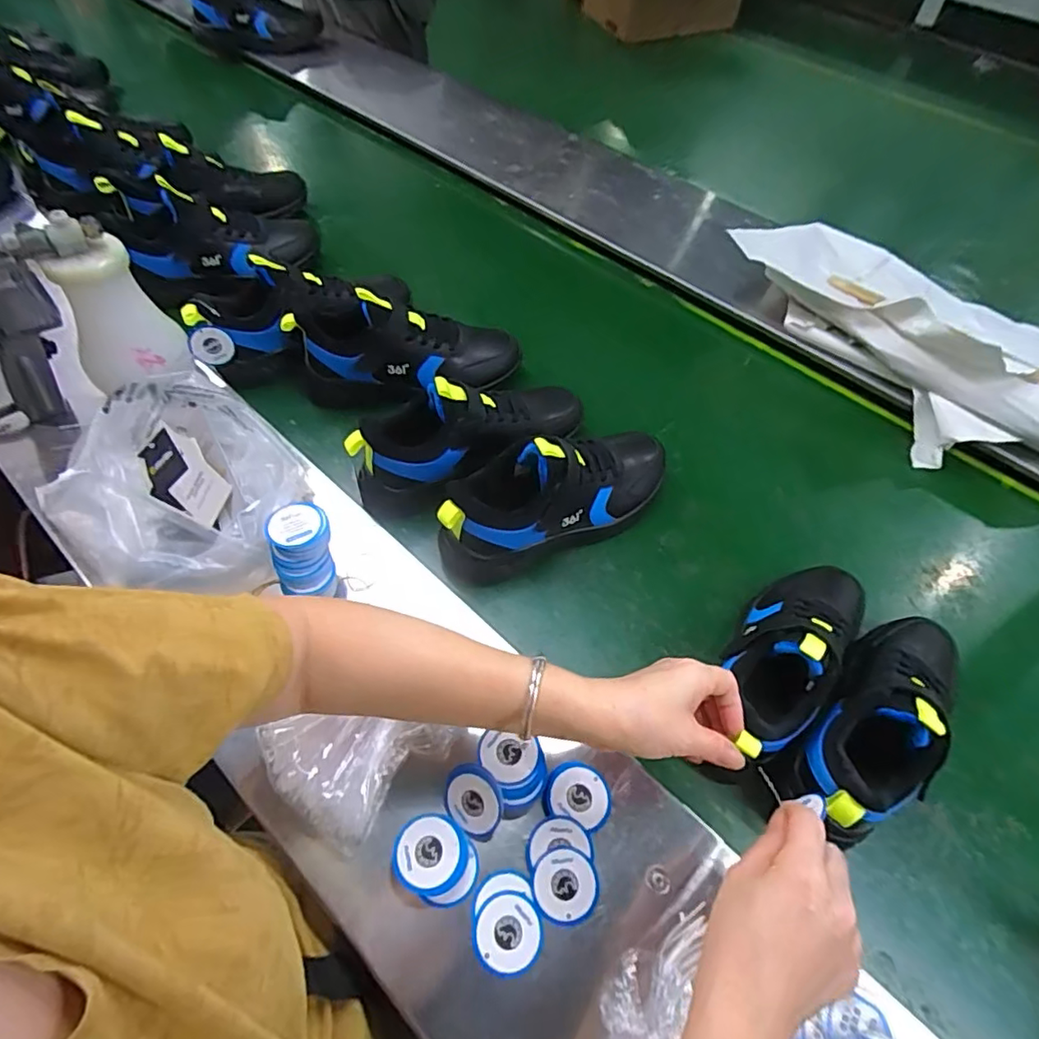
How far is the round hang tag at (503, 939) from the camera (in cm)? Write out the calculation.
Endpoints: (507, 891), (507, 976)
Real size ≈ 6.1 cm
Apparent size = 976 − 891 = 85 px
Focal length ≈ 580 px
Distance from the camera = focal length × real size ÷ apparent size = 580 × 6.1 ÷ 85 = 41.6 cm
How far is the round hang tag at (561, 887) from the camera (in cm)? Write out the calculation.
Endpoints: (565, 847), (565, 925)
Real size ≈ 5.8 cm
Apparent size = 925 − 847 = 78 px
Distance from the camera = focal length × real size ÷ apparent size = 580 × 5.8 ÷ 78 = 43.1 cm
